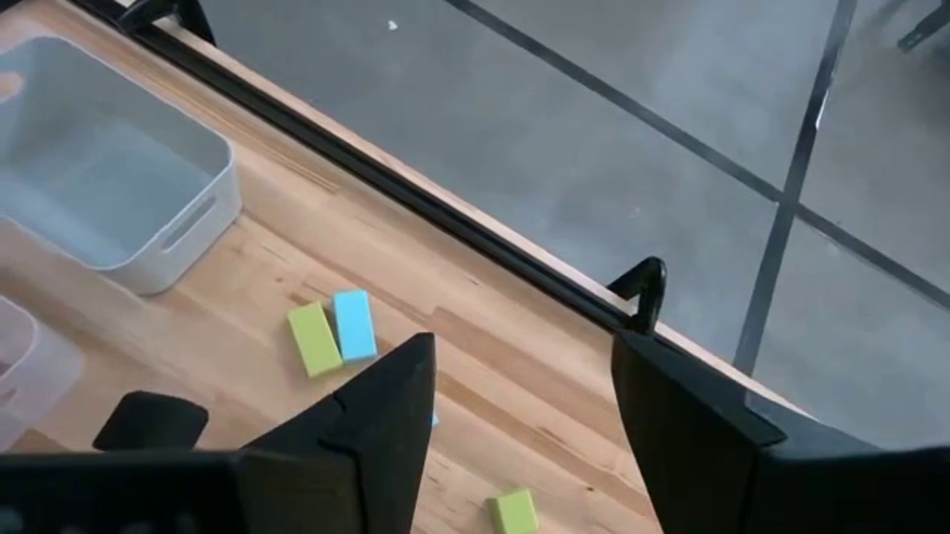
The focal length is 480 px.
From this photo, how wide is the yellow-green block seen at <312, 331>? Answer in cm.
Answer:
3.0 cm.
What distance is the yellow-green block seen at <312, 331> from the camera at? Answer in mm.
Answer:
416 mm.
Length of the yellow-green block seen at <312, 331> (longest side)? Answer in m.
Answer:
0.059 m.
